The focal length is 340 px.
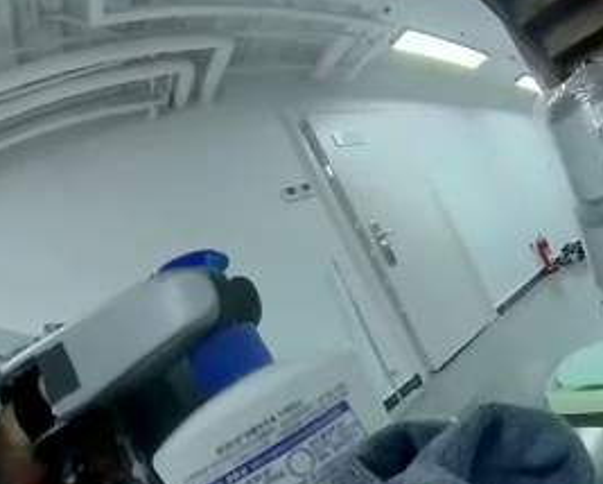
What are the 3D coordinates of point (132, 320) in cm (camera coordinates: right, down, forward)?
(-6.0, 2.4, 12.0)

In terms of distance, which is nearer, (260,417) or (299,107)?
(260,417)

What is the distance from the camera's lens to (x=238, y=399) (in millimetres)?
115

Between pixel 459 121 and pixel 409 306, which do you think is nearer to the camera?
pixel 409 306

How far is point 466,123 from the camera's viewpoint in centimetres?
343.6

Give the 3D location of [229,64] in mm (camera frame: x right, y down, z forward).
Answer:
(-510, -1173, 2391)

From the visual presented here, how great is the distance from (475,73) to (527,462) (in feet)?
14.945

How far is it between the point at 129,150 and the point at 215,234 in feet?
2.227

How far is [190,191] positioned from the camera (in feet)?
6.605

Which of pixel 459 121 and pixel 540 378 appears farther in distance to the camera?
pixel 459 121

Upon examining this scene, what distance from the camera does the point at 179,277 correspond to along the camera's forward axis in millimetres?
127

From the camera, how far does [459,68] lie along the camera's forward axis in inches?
139.32

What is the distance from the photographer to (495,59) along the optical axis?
350.9cm

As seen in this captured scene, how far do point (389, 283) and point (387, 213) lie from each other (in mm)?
534

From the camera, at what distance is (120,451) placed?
0.143 meters

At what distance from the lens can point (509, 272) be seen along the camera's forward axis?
2.803 metres

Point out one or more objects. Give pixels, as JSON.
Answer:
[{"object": "bunched dark grey-blue cloth", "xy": [470, 471]}]

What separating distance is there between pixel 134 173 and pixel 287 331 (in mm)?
1184
